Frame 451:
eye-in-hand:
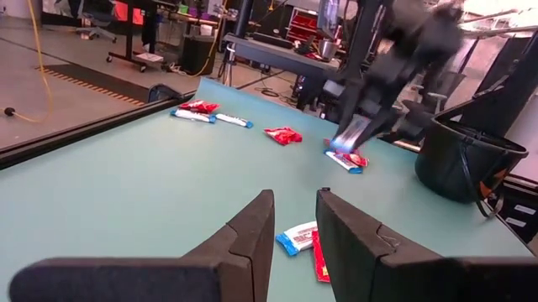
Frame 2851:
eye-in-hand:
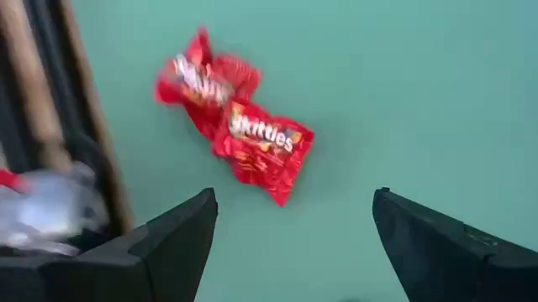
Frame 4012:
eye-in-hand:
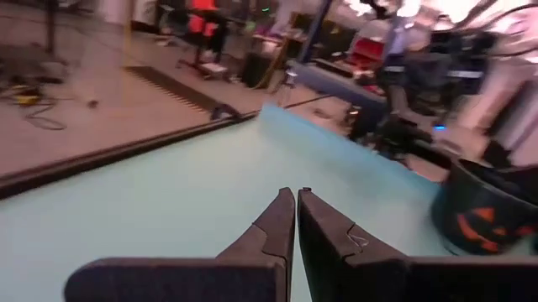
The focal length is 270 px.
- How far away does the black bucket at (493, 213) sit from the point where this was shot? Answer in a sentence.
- It's roughly 0.454 metres from the lens.
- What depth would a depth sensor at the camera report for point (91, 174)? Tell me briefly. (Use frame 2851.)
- About 0.243 metres from the camera.
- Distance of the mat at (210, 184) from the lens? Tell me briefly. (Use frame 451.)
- Somewhere near 0.396 metres.
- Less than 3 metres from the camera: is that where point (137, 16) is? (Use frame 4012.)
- no
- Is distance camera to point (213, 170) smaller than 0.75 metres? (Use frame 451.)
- yes
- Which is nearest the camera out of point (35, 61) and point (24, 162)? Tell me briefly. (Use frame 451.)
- Going with point (24, 162).
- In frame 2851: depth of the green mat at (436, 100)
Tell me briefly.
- Close to 0.245 metres.
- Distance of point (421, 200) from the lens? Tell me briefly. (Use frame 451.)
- 0.517 metres, roughly.
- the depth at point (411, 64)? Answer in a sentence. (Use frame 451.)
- Its depth is about 0.373 metres.
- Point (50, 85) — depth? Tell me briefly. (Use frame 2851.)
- Somewhere near 0.246 metres.
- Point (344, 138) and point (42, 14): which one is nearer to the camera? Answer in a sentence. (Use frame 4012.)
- That's point (344, 138).
